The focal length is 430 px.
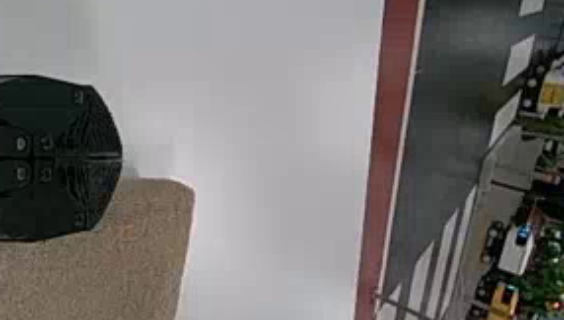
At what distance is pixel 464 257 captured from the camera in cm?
628.6

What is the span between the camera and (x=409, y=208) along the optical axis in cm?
367.9

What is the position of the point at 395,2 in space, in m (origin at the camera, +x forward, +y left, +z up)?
(2.598, -0.682, 0.949)

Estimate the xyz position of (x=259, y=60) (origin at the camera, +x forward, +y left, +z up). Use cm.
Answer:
(35.2, 1.9, 8.2)

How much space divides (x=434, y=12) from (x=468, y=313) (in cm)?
655.9

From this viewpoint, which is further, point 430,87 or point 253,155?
point 430,87

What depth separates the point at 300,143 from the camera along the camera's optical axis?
439mm

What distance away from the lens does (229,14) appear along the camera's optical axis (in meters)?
0.31

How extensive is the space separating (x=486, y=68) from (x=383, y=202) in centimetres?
248.2

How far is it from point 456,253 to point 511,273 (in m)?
3.16

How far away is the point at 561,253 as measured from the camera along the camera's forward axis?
9.14 meters

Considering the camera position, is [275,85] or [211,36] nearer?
[211,36]

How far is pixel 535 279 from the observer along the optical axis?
350.60 inches

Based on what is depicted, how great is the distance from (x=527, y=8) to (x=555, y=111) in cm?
263.5

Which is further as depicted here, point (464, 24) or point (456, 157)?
point (456, 157)

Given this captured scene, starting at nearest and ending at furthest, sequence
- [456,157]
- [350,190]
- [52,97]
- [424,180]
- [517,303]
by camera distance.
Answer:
[52,97] < [350,190] < [424,180] < [456,157] < [517,303]

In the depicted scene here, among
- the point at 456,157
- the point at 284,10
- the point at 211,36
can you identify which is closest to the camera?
the point at 211,36

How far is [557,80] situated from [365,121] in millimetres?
8468

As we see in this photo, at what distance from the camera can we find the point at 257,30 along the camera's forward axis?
34.1 cm

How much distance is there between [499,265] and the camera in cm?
752.7

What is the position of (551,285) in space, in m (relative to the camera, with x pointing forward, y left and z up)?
(8.906, -5.498, -2.562)

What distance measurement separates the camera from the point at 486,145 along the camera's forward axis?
5.76m

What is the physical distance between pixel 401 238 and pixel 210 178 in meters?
3.60
